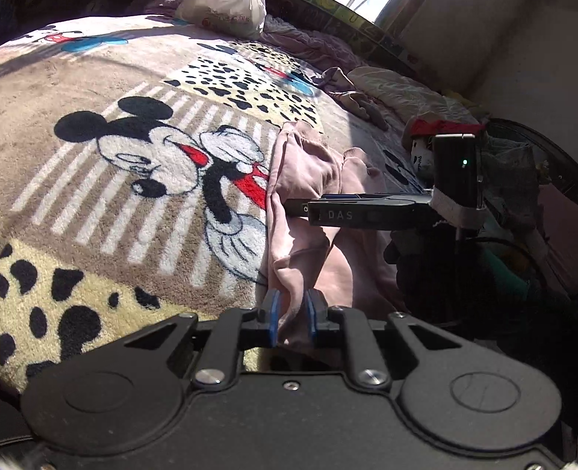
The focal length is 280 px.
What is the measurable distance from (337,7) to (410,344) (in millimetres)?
1875

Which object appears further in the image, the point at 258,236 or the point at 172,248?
the point at 258,236

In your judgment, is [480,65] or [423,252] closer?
[423,252]

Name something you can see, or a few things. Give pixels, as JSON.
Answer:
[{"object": "pink garment", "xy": [305, 243]}]

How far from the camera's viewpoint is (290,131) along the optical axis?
381 millimetres

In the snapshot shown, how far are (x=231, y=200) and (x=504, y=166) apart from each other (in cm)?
71.5

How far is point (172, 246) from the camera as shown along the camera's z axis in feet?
0.64

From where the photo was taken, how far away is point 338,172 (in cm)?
36.7

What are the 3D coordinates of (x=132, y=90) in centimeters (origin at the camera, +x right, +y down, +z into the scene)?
(-22.3, -20.4, 30.4)

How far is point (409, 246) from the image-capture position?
0.23 metres

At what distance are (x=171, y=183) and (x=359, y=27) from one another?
5.840 feet

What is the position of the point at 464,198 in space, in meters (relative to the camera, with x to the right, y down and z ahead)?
(0.131, -0.027, 0.174)

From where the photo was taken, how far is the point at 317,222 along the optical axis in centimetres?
23.6

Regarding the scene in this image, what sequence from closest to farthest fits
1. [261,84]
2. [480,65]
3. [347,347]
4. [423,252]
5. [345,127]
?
1. [347,347]
2. [423,252]
3. [261,84]
4. [345,127]
5. [480,65]

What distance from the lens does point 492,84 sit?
136.5 cm

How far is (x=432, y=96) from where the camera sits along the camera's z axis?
39.84 inches

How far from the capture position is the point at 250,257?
226 millimetres

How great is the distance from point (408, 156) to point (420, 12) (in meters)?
1.44
